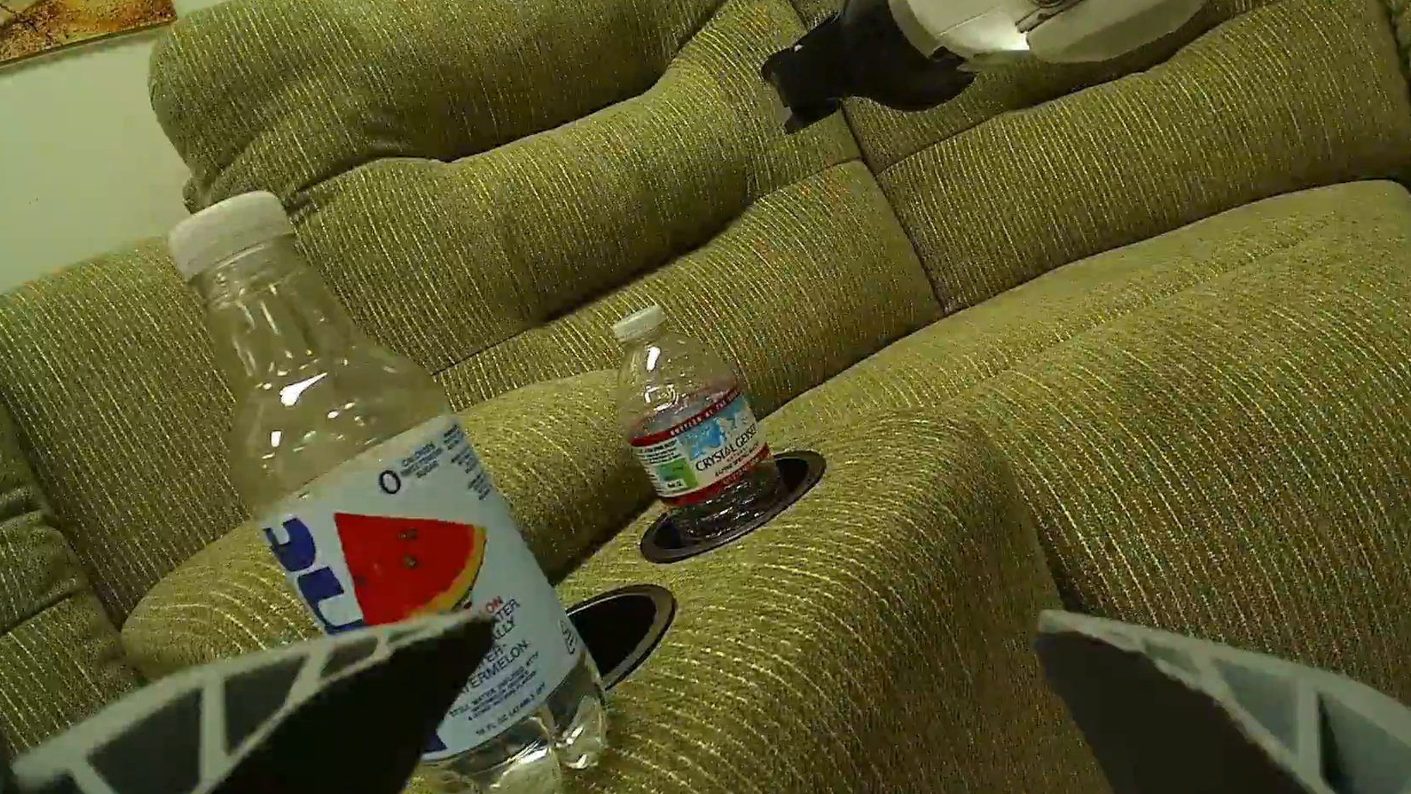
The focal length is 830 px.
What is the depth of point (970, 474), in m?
0.42
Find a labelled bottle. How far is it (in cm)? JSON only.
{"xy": [382, 513], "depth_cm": 22.9}
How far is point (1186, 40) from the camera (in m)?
0.93
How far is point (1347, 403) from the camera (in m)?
0.46
